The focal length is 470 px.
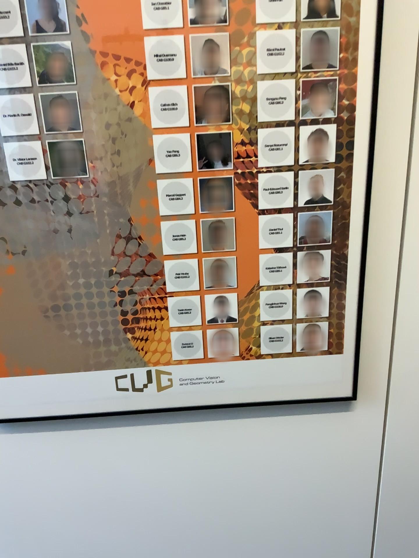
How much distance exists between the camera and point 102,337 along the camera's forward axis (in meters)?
1.09

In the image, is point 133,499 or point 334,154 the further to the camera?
point 133,499

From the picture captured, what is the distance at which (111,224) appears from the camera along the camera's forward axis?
39.2 inches

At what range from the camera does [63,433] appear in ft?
3.90

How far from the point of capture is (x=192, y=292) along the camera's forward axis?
1057mm

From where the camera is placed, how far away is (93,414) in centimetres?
116

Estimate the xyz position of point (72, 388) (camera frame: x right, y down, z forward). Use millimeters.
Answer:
(-331, 279, 1127)

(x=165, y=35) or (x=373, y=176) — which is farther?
(x=373, y=176)

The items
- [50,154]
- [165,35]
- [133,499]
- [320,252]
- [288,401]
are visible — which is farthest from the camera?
[133,499]

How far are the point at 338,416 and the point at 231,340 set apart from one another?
370 millimetres

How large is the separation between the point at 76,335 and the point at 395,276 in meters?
0.76

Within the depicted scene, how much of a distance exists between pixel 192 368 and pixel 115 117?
59cm

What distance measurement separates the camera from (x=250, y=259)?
1.03m

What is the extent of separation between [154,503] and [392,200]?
3.28ft

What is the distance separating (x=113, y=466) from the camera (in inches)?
48.4

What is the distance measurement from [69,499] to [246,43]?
1.20 meters

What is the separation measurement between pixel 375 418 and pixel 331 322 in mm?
323

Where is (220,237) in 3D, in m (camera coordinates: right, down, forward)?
(0.03, -0.08, 1.02)

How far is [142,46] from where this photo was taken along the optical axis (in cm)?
88

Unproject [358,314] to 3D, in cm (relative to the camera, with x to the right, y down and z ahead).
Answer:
(36, 10, 111)

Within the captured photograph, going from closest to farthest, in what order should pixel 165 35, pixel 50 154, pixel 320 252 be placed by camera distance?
1. pixel 165 35
2. pixel 50 154
3. pixel 320 252

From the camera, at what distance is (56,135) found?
935 mm
